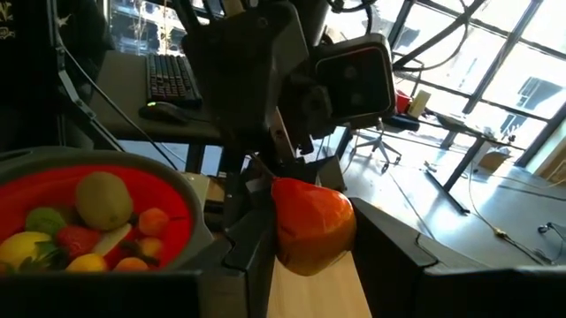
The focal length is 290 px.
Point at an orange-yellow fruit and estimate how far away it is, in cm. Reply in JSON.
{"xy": [130, 264], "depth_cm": 25.0}
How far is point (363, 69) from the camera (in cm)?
18.7
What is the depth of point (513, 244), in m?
2.63
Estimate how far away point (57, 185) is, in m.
0.30
